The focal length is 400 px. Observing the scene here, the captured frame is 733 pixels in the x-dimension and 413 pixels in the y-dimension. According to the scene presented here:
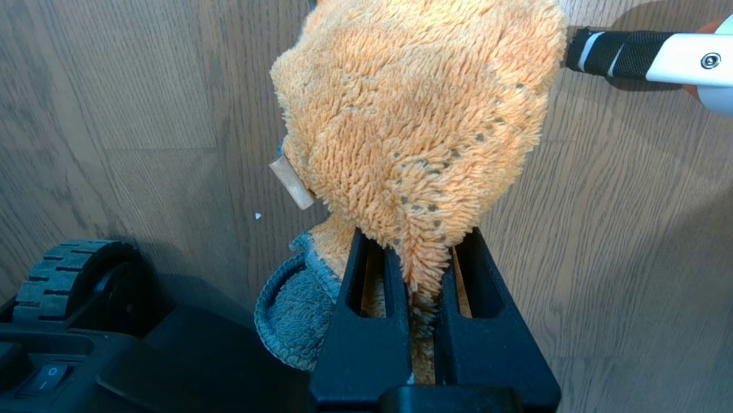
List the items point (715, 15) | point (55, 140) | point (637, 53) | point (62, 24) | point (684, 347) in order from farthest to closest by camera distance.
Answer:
point (684, 347) > point (55, 140) > point (62, 24) > point (715, 15) > point (637, 53)

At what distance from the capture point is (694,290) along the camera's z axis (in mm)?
473

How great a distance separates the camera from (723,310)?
0.484 metres

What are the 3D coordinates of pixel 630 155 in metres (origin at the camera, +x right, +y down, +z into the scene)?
(0.276, -0.054, 0.405)

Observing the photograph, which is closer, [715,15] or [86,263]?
[715,15]

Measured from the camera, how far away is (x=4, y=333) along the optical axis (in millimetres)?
351

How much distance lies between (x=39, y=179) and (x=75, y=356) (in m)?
0.235

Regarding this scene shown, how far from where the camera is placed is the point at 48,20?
0.384 metres

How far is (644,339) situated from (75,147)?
72.9 centimetres

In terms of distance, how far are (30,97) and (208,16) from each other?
21.5 cm

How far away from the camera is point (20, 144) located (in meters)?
0.442

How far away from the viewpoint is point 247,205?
1.500 ft

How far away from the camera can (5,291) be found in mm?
536

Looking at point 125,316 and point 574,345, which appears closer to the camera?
point 125,316

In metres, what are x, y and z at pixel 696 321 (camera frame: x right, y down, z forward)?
(0.426, 0.148, 0.493)

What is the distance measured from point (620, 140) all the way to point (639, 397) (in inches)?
15.88

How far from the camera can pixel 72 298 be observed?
39.0 centimetres

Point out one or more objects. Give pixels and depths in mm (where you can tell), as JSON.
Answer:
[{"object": "black-and-white striped handle", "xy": [619, 52], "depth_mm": 284}, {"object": "cloth", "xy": [415, 114]}]
